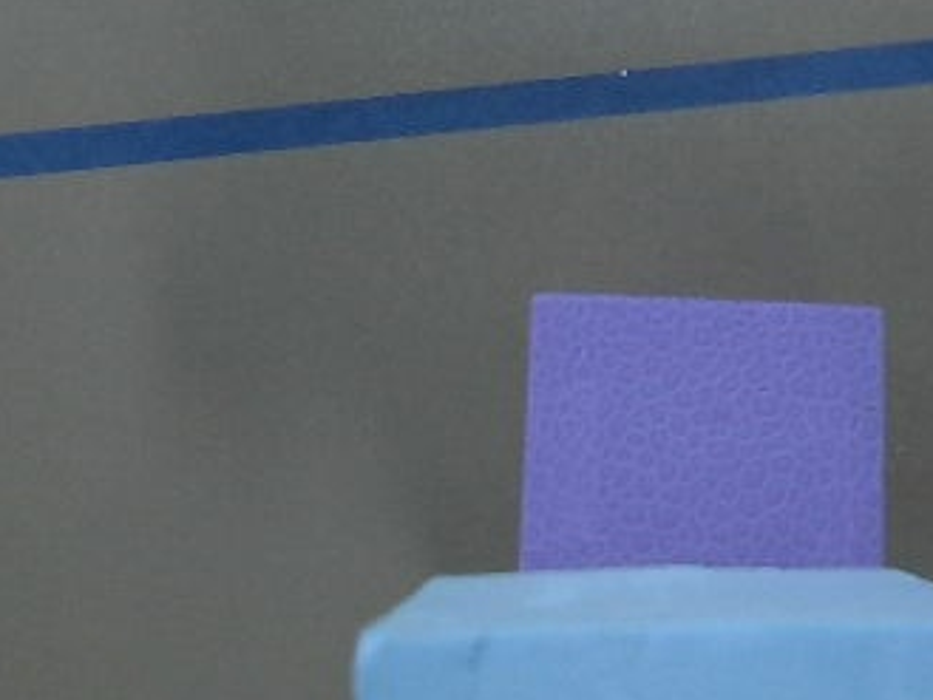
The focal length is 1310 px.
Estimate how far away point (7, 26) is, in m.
0.30
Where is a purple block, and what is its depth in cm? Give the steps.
Location: (699, 432)
Opposite edges: (528, 432), (880, 432)
Span in the image = 880 - 528 = 352 px
Real span ≈ 6.0 cm
Distance = focal length * real span / span in the image = 1310 * 6.0 / 352 = 22.3 cm
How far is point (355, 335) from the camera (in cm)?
28.8
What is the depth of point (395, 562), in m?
0.28
